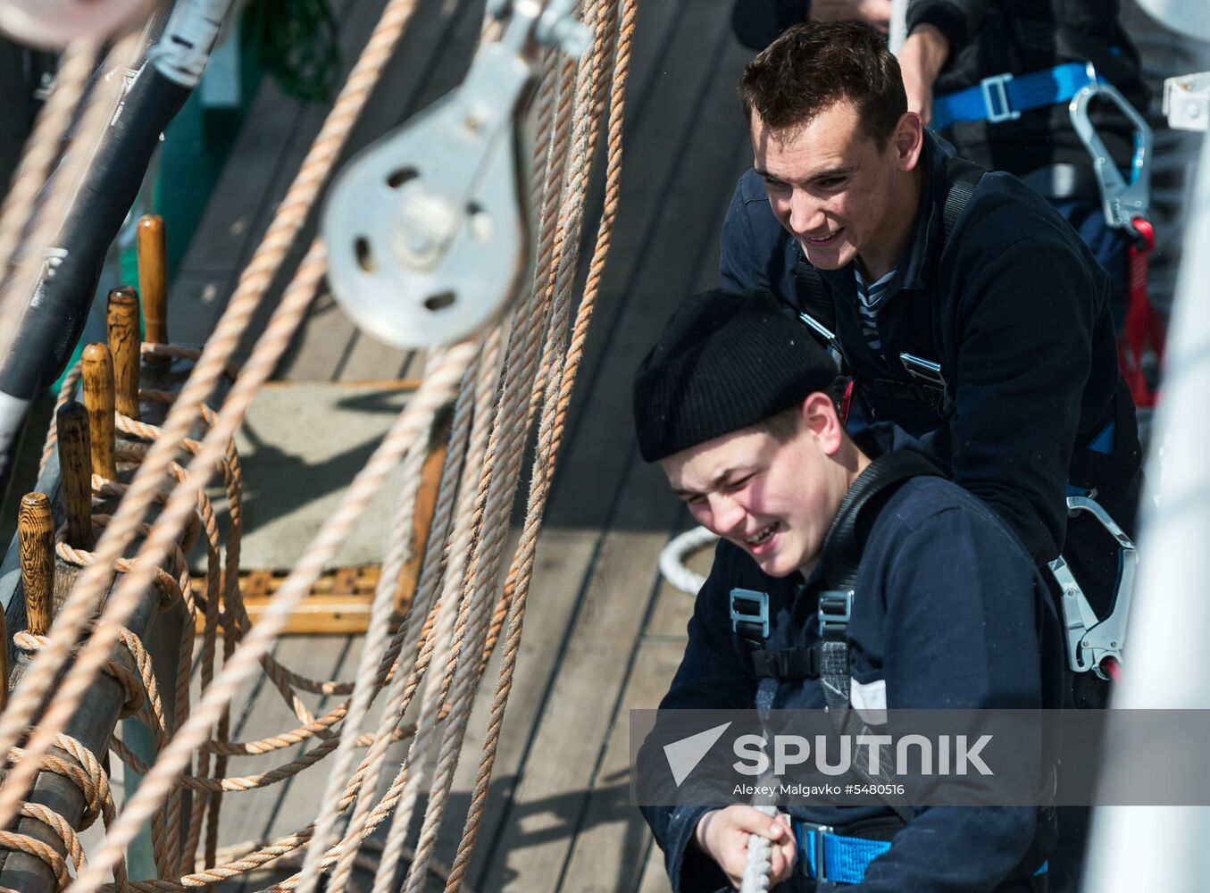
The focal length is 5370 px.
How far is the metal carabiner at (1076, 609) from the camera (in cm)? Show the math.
Opposite edges: (1099, 504), (1072, 672)
True size ≈ 20.5 cm
Apparent size = √((1099 − 1072)² + (672 − 504)²) = 170 px
Depth = focal length × true size ÷ apparent size = 5370 × 20.5 ÷ 170 = 647.6 cm
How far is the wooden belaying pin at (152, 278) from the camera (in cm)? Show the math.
Opposite edges: (150, 214), (156, 343)
True size ≈ 16.8 cm
Apparent size = √((156 − 150)² + (343 − 214)²) = 129 px
Depth = focal length × true size ÷ apparent size = 5370 × 16.8 ÷ 129 = 699.3 cm
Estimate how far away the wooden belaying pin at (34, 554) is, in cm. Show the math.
Opposite edges: (34, 491), (40, 635)
True size ≈ 17.2 cm
Apparent size = √((40 − 34)² + (635 − 491)²) = 144 px
Depth = focal length × true size ÷ apparent size = 5370 × 17.2 ÷ 144 = 641.4 cm
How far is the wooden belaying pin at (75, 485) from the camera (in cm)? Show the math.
Opposite edges: (71, 400), (79, 549)
True size ≈ 18.2 cm
Apparent size = √((79 − 71)² + (549 − 400)²) = 149 px
Depth = focal length × true size ÷ apparent size = 5370 × 18.2 ÷ 149 = 655.9 cm
